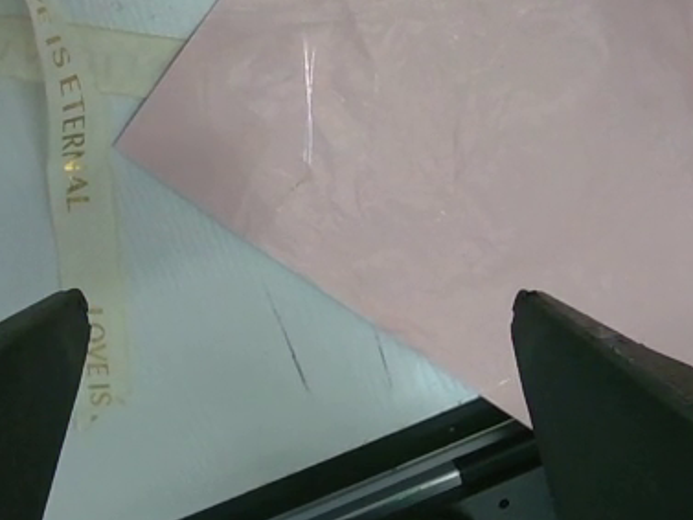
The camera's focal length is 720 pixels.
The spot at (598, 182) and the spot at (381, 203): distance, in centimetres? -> Looks like 11 centimetres.
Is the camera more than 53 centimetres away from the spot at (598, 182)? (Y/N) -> N
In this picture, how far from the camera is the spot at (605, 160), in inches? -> 14 inches, roughly.
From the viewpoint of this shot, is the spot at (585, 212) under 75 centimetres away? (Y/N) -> Y
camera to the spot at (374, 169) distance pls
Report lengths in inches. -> 13 inches or so.
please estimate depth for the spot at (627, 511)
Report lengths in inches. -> It's 4 inches away.
